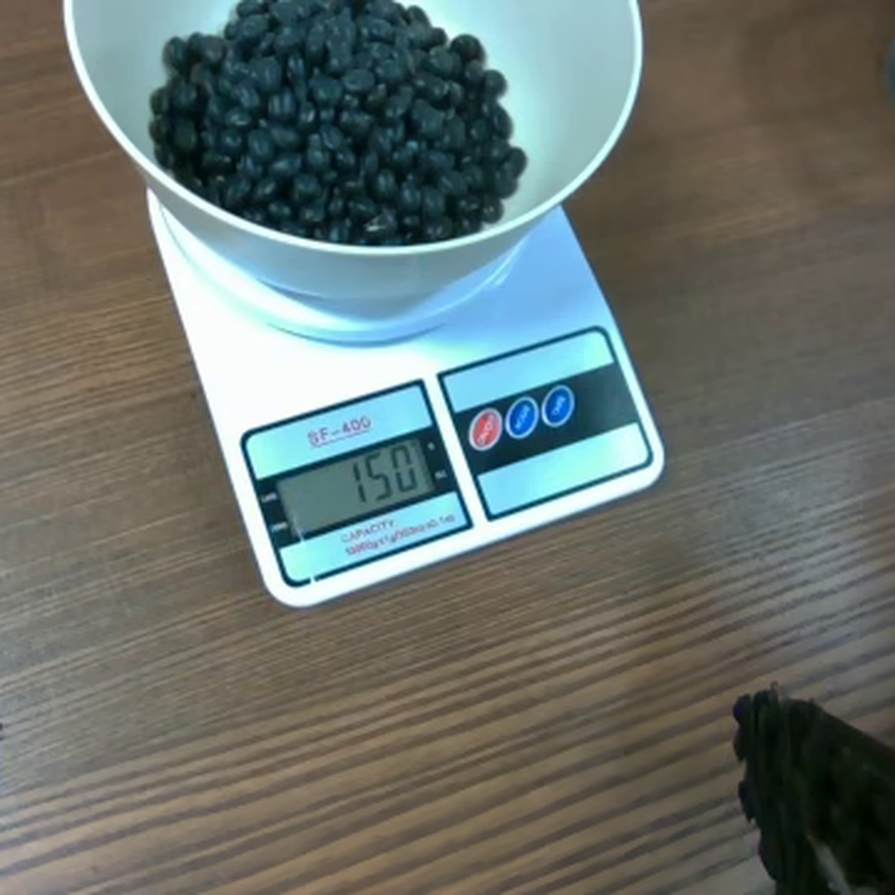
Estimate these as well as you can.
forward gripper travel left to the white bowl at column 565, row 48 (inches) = 9.3
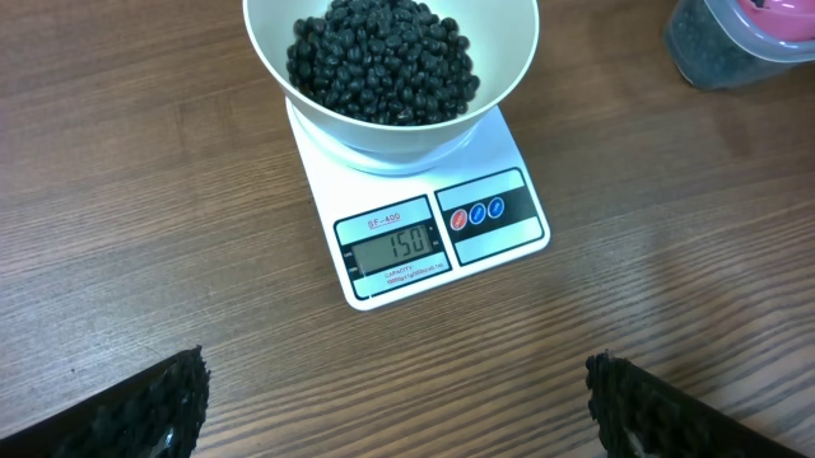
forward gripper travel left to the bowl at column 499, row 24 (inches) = 9.3
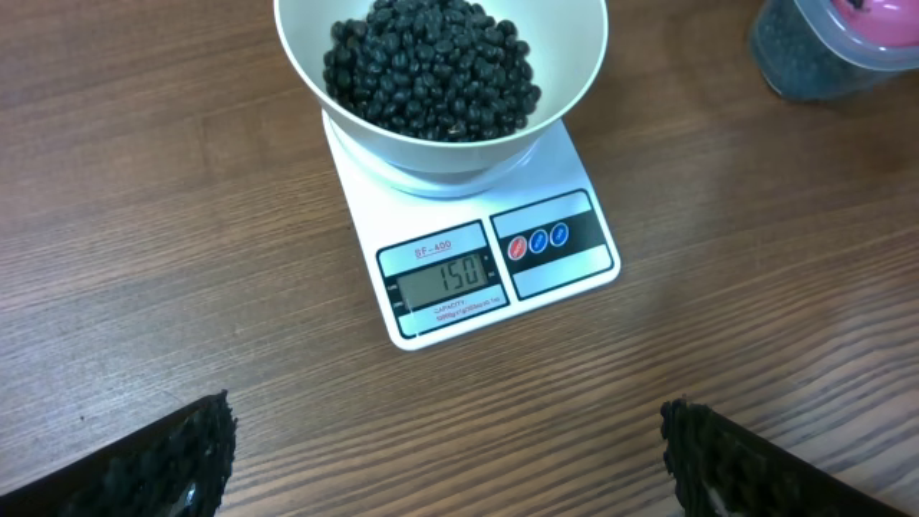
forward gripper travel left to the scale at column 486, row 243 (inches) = 7.5
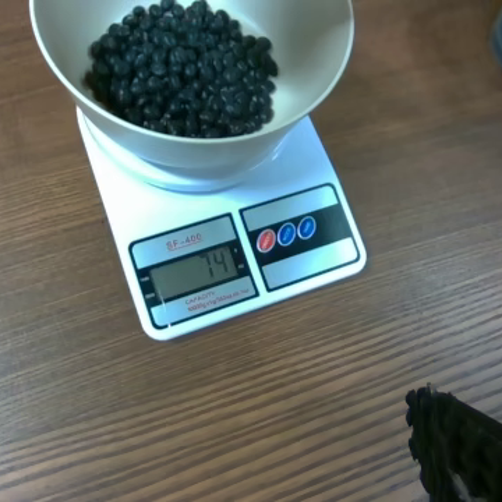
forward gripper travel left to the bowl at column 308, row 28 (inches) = 9.4
